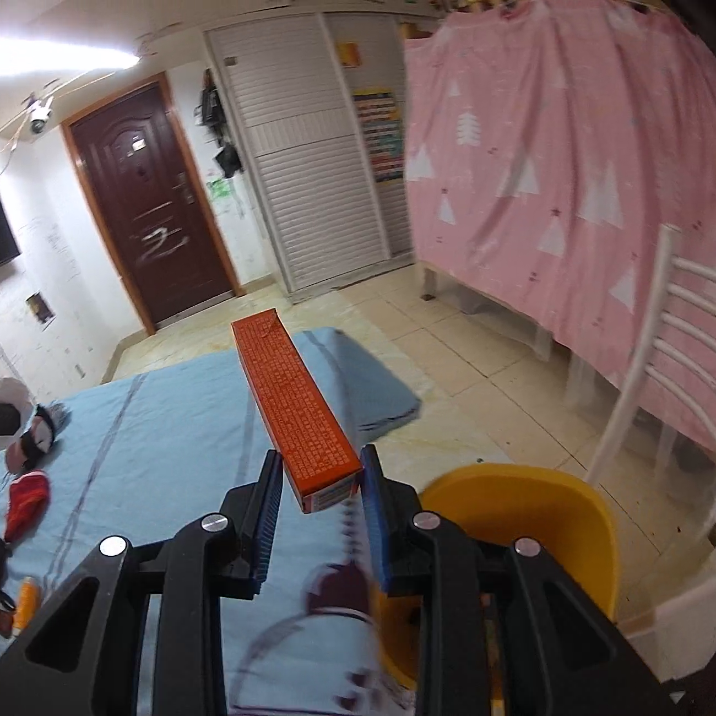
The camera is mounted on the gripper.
What's the straight distance from the pink sheet seen at x=511, y=120 over to the long orange box seen at x=321, y=463, in millimetres?
1395 mm

Say which is nearer to the lens: the pink sheet or the yellow tub.
The yellow tub

The long orange box width, in millimetres?
24 mm

Give me the range from the camera to the long orange box. (Unit: millimetres)
111 mm

